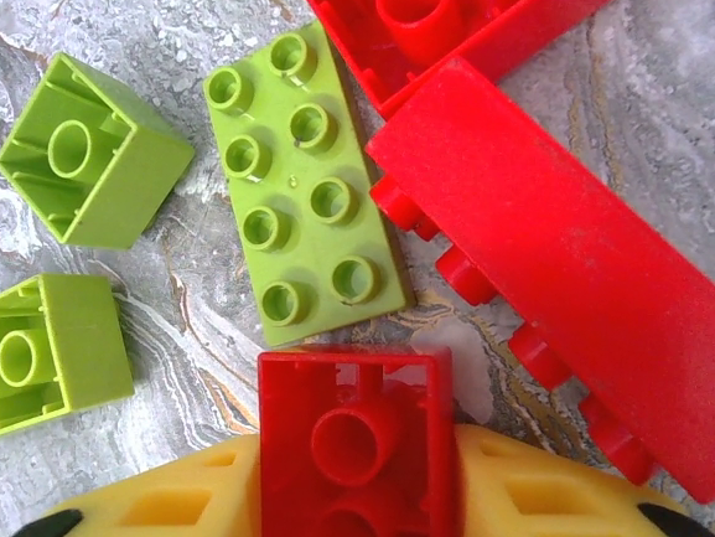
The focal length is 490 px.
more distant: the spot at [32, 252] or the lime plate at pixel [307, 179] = The spot at [32, 252].
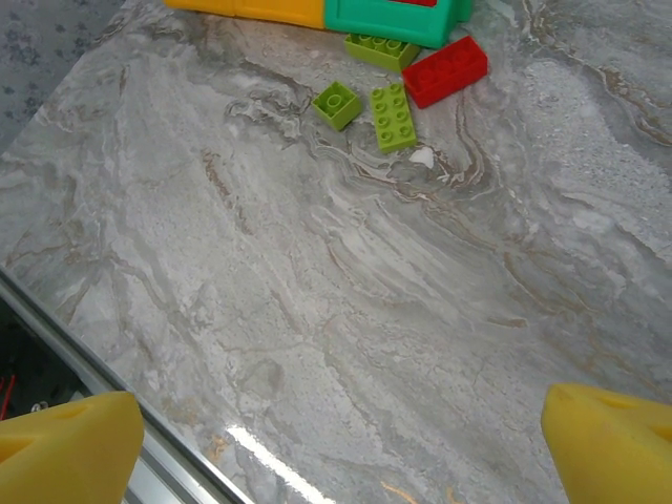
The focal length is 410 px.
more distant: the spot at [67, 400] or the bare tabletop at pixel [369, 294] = The spot at [67, 400].
